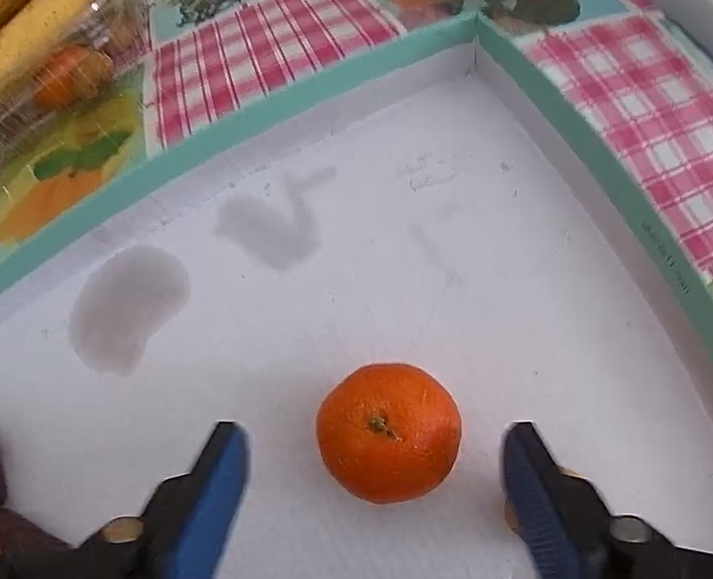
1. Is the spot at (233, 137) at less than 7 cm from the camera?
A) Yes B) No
B) No
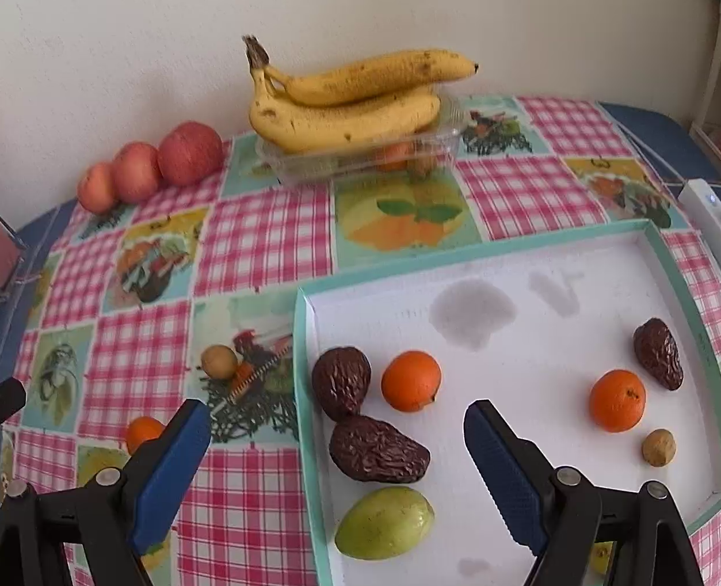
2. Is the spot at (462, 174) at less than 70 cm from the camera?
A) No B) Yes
B) Yes
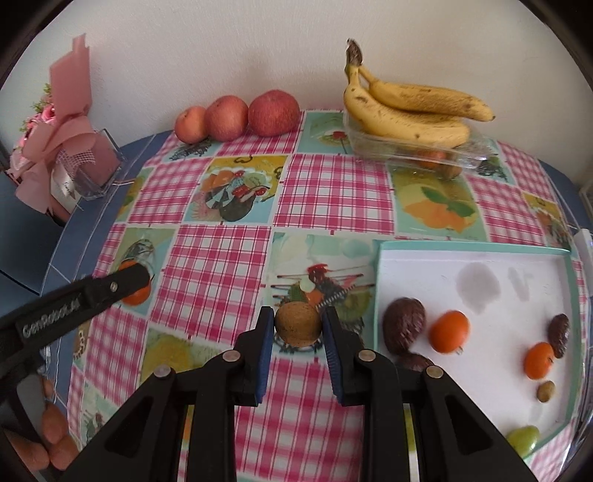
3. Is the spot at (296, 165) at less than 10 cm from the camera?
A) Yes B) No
B) No
